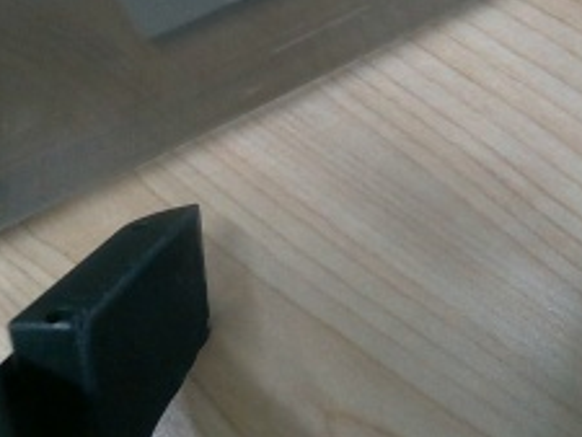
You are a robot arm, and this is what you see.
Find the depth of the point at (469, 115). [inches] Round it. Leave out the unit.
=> 5
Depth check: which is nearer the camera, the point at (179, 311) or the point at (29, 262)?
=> point at (179, 311)
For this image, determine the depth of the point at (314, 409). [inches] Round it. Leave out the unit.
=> 4
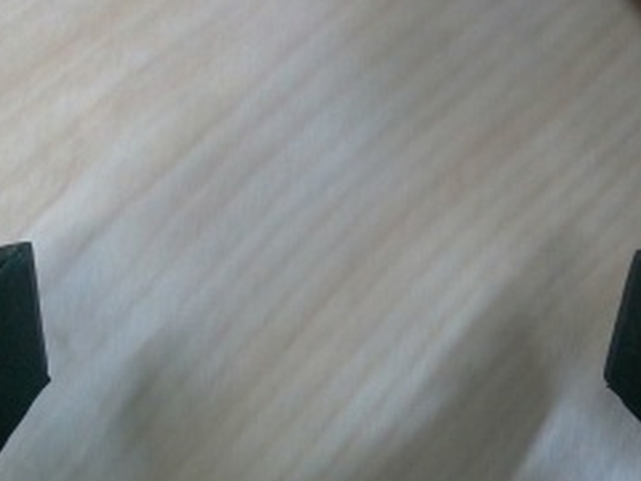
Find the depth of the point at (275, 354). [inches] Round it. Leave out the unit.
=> 5
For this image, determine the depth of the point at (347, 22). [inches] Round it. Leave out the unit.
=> 6
